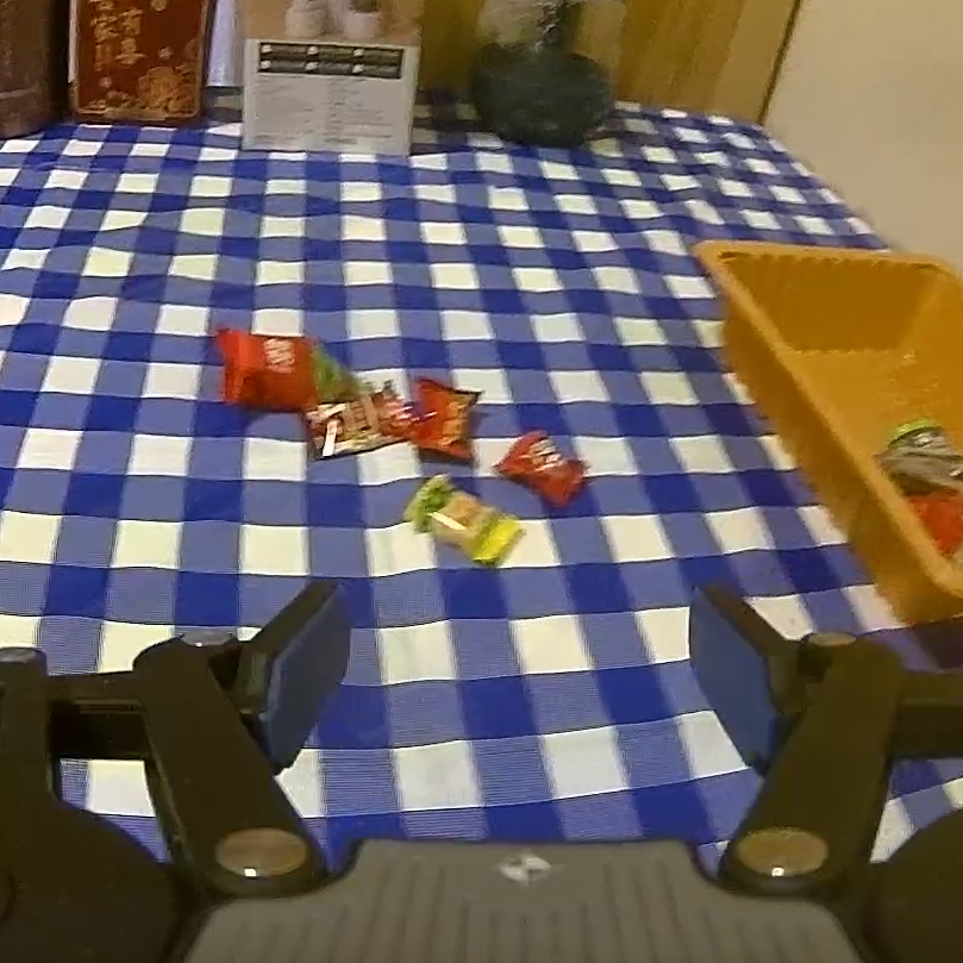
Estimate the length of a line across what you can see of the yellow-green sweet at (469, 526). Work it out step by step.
True size ~ 5.0 cm
Edge pixels: (414, 494), (511, 551)
Size in the image = sqrt((511 - 414)**2 + (551 - 494)**2) = 113 px
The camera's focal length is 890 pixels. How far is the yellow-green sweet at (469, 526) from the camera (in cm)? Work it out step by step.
Depth = focal length * true size / size in the image = 890 * 5.0 / 113 = 39.4 cm
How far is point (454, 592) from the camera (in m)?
0.37
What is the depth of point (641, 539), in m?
0.41
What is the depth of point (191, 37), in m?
0.63
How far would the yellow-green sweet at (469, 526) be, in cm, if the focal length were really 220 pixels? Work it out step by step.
Depth = focal length * true size / size in the image = 220 * 5.0 / 113 = 9.7 cm
